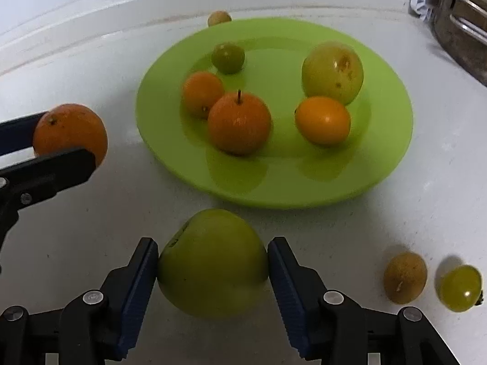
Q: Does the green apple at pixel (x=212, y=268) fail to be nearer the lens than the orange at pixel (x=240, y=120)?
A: no
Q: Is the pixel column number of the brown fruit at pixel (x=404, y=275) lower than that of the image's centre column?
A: no
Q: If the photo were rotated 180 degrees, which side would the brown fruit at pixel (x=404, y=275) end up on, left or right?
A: left
